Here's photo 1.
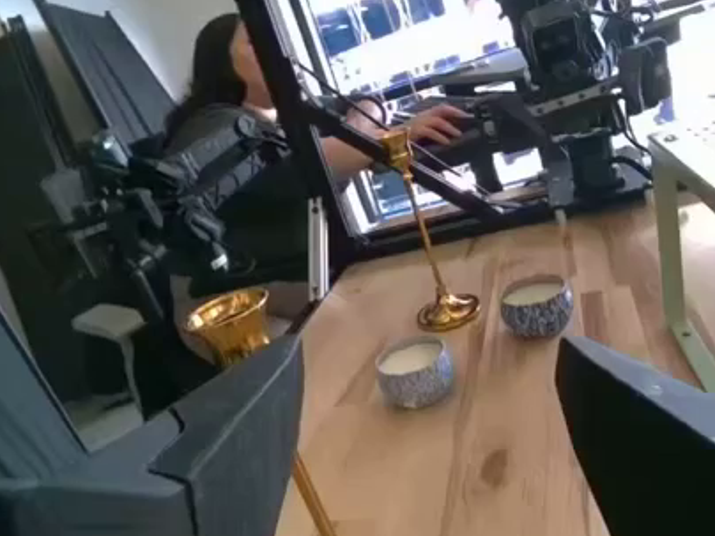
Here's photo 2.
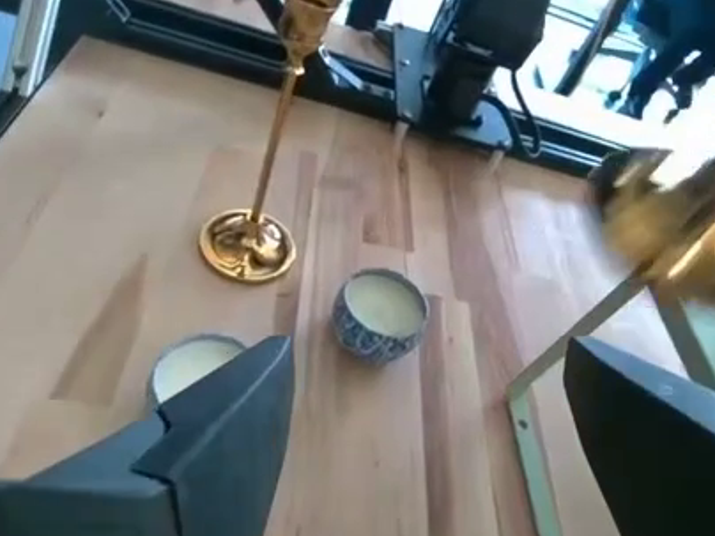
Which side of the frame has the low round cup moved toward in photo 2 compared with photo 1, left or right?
Left.
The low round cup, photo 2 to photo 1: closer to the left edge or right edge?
Right edge.
